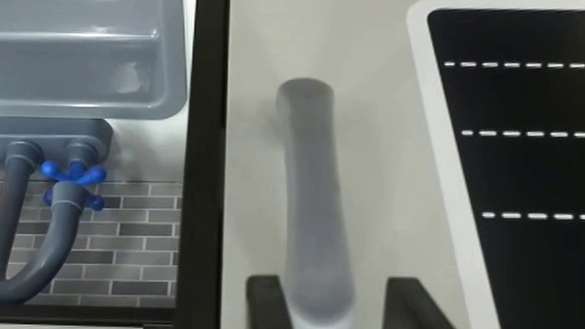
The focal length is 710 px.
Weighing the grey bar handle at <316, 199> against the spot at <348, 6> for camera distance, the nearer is the grey bar handle at <316, 199>.
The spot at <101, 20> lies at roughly 21.8 inches from the camera.
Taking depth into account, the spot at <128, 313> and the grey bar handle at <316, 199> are 7.9 inches apart.
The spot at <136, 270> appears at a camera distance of 21.0 inches.
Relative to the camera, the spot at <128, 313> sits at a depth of 14.4 inches.
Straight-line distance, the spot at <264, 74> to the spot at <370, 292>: 4.1 inches.
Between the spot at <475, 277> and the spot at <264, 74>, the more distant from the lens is the spot at <264, 74>.
